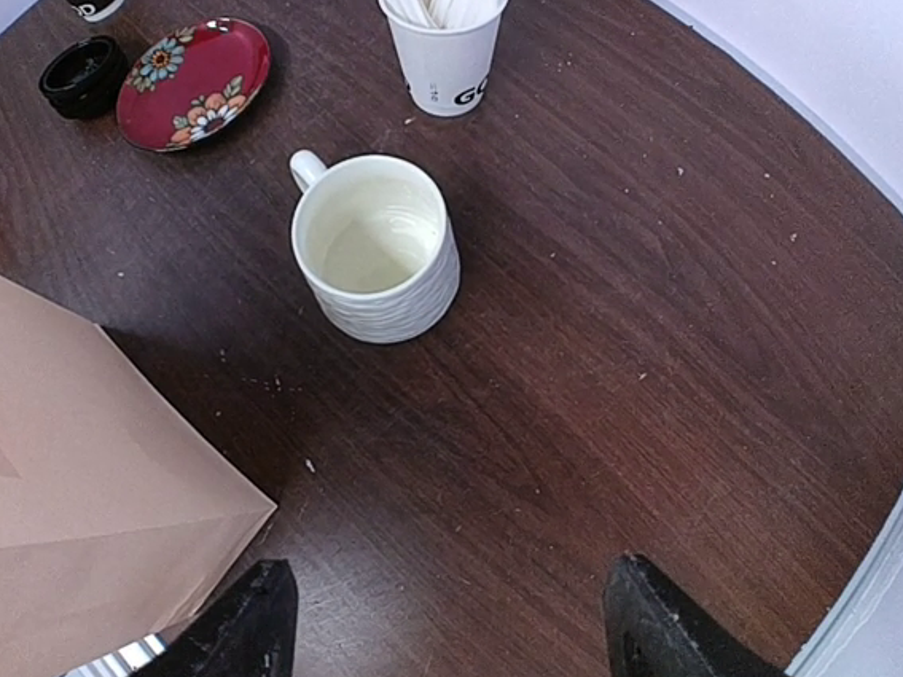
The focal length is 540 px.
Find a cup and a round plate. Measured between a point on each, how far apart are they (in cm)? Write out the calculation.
Cup: at (375, 249), depth ~ 37.0 cm
Round plate: at (195, 82), depth ~ 43.8 cm
Offset across the image ~ 24.8 cm
Depth offset = 43.8 - 37.0 = 6.8 cm
Total distance = sqrt(offset across the image**2 + depth offset**2) = sqrt(24.8**2 + 6.8**2) = 25.7 cm
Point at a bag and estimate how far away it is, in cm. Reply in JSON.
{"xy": [85, 520], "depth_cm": 15.0}
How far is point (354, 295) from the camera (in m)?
0.288
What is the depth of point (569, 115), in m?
0.417
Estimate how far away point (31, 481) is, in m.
0.139
